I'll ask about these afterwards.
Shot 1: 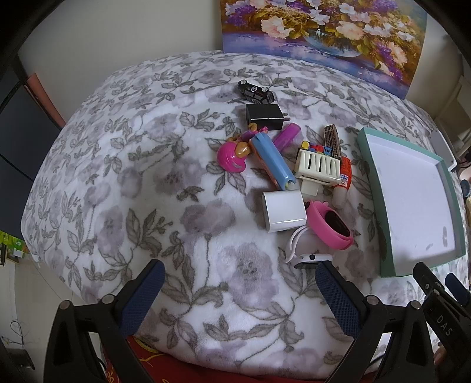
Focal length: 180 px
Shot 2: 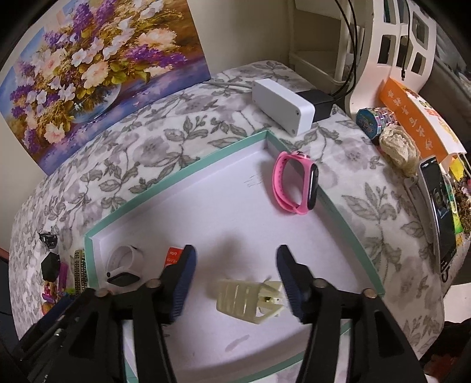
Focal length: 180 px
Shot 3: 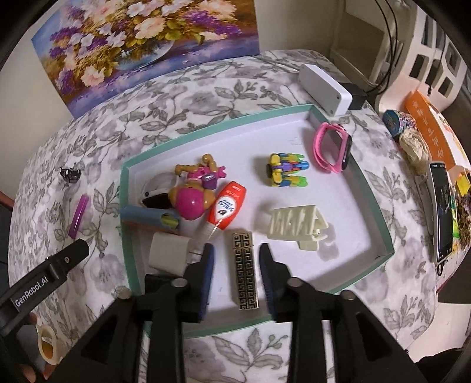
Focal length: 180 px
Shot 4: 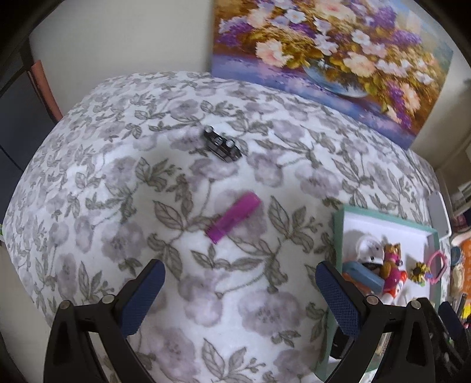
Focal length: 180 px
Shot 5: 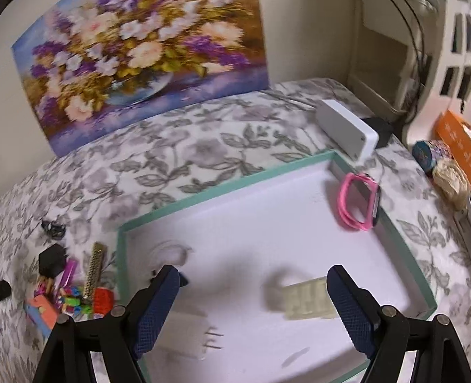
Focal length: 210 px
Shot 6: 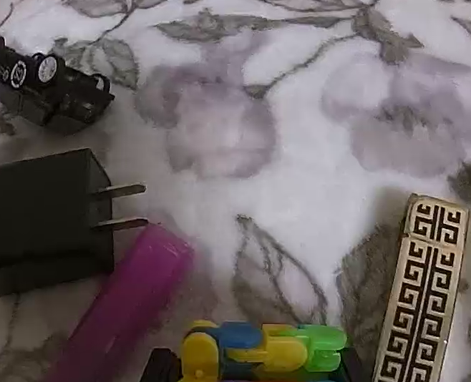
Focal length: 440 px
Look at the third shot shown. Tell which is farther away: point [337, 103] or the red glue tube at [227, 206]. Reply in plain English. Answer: Looks like point [337, 103].
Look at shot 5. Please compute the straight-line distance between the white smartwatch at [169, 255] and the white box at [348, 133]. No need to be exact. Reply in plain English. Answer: Roughly 29 cm.
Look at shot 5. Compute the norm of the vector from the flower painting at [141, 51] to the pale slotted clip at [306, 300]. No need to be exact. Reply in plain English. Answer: Around 49 cm.
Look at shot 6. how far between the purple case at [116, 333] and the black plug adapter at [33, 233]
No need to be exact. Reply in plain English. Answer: ~4 cm
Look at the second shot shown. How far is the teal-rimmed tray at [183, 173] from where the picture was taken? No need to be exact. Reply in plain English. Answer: The teal-rimmed tray at [183, 173] sits about 21 cm away.
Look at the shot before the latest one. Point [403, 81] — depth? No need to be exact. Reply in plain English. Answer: Its depth is about 29 cm.
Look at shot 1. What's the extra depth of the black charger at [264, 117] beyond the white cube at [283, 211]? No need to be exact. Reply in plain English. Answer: 5 cm behind.
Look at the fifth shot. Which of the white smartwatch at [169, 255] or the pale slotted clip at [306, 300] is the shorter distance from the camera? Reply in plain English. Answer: The pale slotted clip is nearer the lens.
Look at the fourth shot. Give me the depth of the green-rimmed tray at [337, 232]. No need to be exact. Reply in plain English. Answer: 21 cm or so.
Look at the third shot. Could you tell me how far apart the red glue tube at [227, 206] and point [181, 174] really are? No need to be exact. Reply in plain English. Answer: It's about 7 cm.
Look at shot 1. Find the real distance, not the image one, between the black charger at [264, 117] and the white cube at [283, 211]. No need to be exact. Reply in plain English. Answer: It comes to 14 cm.
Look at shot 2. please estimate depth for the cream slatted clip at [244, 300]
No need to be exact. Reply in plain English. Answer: About 12 cm from the camera.
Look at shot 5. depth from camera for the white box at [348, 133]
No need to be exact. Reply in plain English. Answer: Roughly 27 cm from the viewpoint.
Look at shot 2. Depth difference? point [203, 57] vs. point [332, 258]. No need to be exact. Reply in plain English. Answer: That's about 14 cm.
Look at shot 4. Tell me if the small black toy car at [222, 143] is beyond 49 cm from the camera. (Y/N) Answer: N.
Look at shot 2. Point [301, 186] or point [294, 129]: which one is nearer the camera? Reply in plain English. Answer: Point [301, 186] is nearer.
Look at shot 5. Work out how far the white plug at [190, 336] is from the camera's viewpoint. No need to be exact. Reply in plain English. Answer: It's about 15 cm away.
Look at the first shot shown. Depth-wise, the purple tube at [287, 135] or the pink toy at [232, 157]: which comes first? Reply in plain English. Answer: The pink toy is closer.
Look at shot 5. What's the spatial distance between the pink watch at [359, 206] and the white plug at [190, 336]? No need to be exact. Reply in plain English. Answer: It comes to 23 cm.
